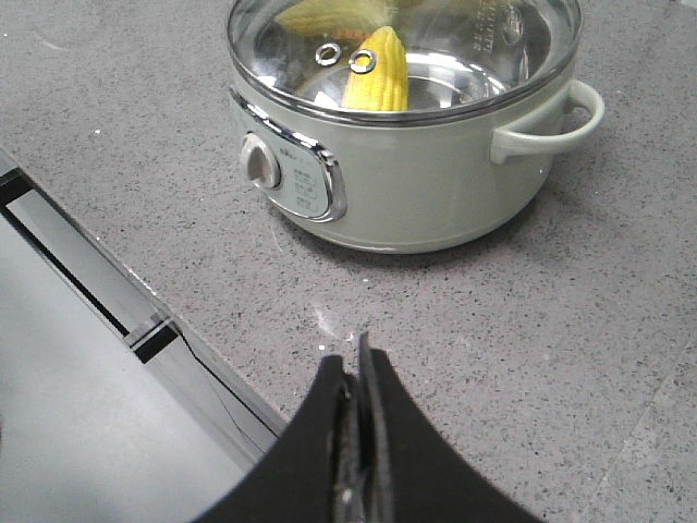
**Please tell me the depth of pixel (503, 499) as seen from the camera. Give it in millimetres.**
65 mm

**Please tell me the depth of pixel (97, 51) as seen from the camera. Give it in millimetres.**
644 mm

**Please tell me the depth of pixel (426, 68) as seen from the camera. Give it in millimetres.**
472 mm

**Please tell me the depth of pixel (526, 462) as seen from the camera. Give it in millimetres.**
310 mm

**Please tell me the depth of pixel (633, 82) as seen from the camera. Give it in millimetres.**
532 mm

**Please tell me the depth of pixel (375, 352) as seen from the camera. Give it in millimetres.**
114 mm

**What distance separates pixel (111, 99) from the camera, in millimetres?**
577 mm

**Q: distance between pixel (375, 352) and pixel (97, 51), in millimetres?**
661 mm

